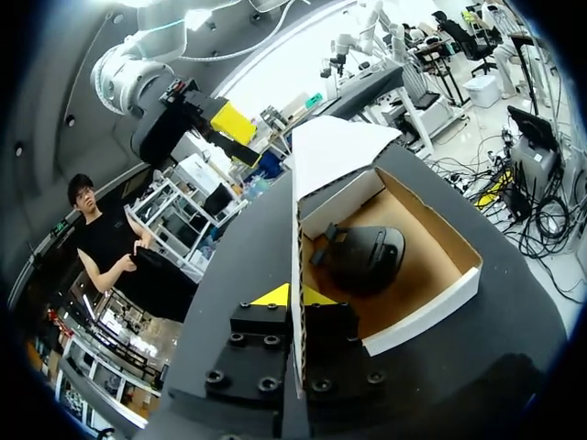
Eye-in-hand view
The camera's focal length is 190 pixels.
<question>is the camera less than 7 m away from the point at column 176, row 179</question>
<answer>yep</answer>
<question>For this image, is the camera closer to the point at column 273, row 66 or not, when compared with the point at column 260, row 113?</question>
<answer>yep</answer>
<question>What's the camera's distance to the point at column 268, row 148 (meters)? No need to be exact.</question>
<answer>4.4</answer>
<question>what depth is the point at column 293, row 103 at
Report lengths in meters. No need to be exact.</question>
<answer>4.0</answer>
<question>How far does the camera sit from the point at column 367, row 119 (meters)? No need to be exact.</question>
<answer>1.2</answer>
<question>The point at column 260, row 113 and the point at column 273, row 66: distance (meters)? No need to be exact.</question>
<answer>1.3</answer>
